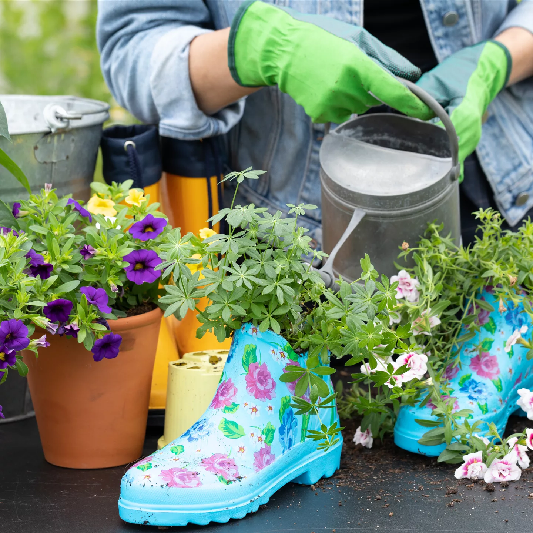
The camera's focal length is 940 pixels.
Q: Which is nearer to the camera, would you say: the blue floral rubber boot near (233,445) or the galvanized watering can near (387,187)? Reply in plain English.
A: In the depth comparison of the blue floral rubber boot near (233,445) and the galvanized watering can near (387,187), the closer one is the blue floral rubber boot.
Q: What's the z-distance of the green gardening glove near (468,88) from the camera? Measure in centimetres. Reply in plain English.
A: The camera depth at the green gardening glove near (468,88) is 123.0 centimeters.
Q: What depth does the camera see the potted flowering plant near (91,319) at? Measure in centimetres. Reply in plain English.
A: The potted flowering plant near (91,319) appears at a camera distance of 93.8 centimeters.
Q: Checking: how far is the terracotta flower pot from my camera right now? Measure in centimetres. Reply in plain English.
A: Seen from the camera, the terracotta flower pot lies at a depth of 99.5 centimeters.
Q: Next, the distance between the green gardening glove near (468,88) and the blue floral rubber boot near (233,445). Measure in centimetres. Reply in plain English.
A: The distance from the green gardening glove near (468,88) to the blue floral rubber boot near (233,445) is 59.2 centimeters.
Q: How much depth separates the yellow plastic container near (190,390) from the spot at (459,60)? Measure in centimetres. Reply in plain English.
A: Relative to the yellow plastic container near (190,390), the spot at (459,60) is further back by 25.2 centimeters.
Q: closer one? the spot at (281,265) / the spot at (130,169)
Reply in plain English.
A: Comparing the spot at (281,265) with the spot at (130,169), the nearer to the camera is the spot at (281,265).
